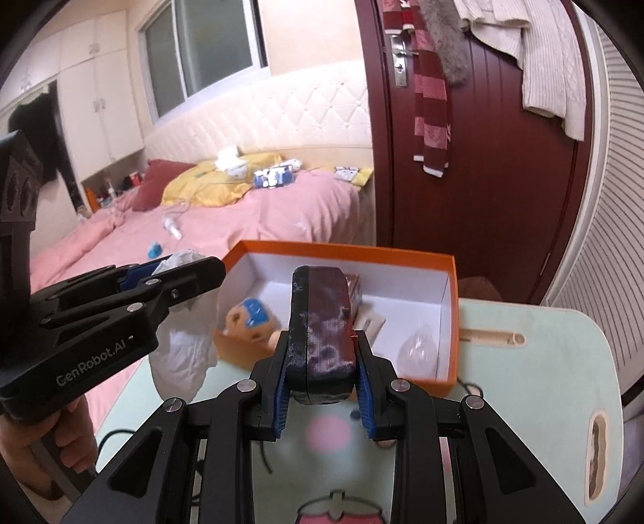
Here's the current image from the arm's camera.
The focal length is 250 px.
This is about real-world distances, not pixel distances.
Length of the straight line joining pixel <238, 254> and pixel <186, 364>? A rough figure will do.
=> Approximately 18 centimetres.
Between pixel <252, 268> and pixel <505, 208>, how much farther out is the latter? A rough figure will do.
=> It's 35 centimetres deeper.
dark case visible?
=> Yes.
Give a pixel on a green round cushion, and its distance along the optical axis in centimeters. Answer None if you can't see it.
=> None
